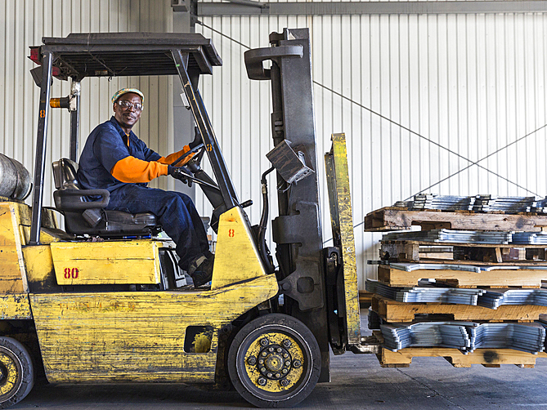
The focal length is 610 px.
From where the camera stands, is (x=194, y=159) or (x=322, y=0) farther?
(x=322, y=0)

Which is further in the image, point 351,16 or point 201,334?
point 351,16

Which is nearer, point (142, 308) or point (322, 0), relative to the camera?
point (142, 308)

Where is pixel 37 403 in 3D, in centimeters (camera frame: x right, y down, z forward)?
(-177, 149, 457)

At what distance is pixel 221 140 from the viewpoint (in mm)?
11516

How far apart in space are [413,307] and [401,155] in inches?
288

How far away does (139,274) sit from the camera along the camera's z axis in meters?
4.26

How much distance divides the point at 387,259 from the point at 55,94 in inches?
354

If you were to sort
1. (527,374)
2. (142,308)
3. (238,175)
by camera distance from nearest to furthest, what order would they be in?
(142,308)
(527,374)
(238,175)

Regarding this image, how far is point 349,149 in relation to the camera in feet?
37.8

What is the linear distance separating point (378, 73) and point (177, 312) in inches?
332

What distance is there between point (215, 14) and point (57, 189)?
25.3ft

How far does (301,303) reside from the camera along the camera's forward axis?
444cm

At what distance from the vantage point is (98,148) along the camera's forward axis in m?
4.52

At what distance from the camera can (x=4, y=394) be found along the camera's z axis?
438cm

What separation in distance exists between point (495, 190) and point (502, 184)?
0.65 ft

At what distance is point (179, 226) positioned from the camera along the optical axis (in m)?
4.42

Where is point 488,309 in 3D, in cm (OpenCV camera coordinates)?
(158, 77, 453)

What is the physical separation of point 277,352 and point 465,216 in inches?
68.2

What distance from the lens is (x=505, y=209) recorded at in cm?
475

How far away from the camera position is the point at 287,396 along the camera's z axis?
4317 millimetres

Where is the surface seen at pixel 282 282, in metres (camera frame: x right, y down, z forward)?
(0.06, 0.56, 4.44)

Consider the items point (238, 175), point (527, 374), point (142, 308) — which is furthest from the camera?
point (238, 175)
